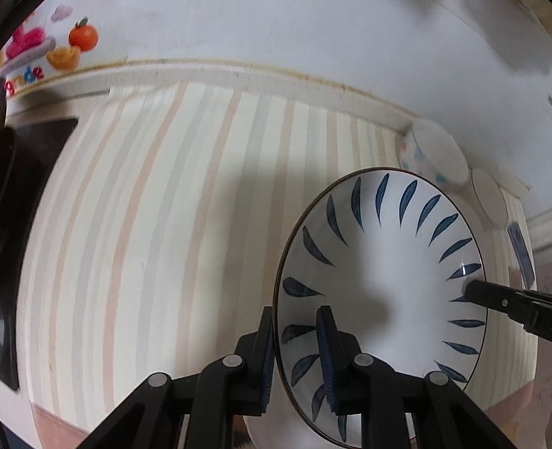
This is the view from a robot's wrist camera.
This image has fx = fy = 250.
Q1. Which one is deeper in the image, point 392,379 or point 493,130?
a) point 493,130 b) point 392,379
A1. a

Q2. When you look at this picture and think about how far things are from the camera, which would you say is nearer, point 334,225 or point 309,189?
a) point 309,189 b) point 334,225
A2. b

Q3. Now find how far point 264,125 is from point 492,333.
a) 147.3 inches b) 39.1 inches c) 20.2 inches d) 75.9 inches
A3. c

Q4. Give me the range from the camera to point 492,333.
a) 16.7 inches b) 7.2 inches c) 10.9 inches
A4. c

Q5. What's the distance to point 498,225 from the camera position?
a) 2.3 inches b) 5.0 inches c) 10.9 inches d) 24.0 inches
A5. c

